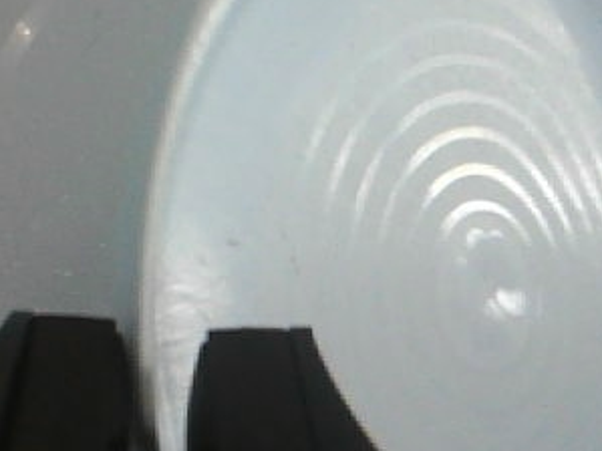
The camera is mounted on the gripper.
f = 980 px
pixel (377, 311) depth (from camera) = 18.9cm
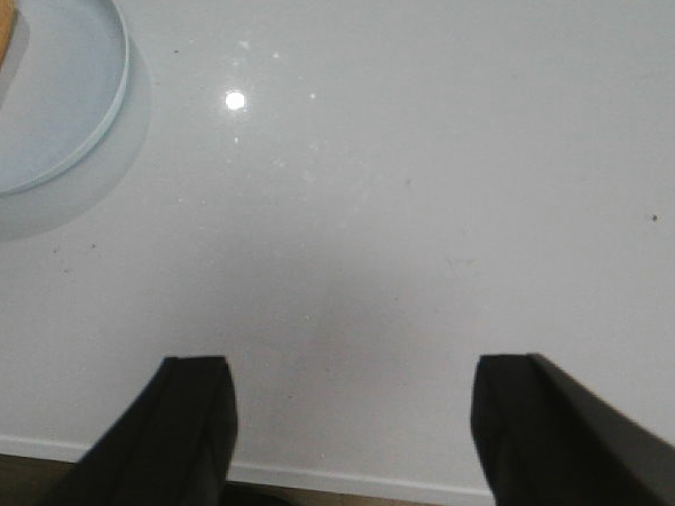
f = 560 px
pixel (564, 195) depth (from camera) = 35.4cm
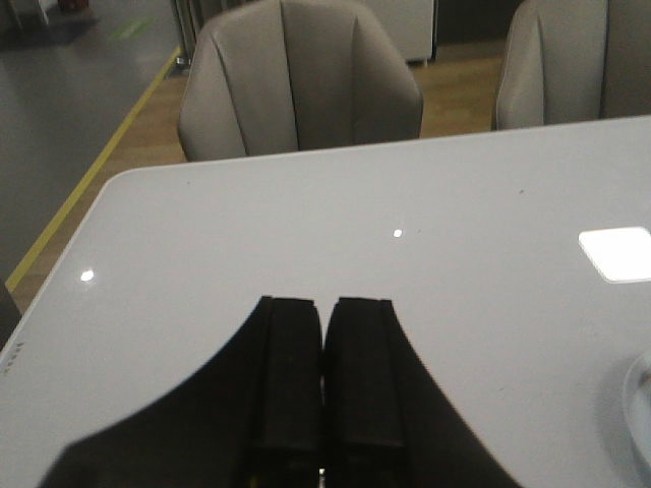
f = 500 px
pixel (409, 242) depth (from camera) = 61.7cm
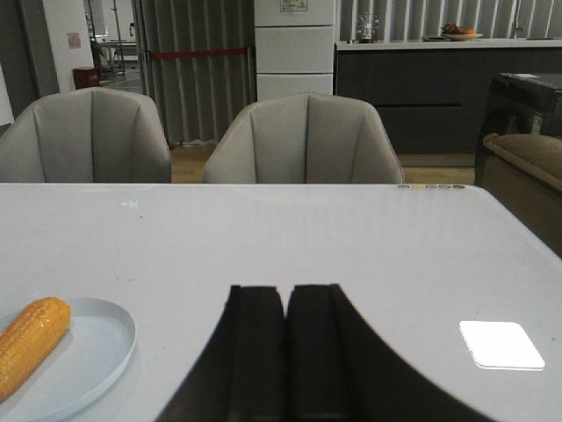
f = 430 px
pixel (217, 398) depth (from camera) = 7.7cm
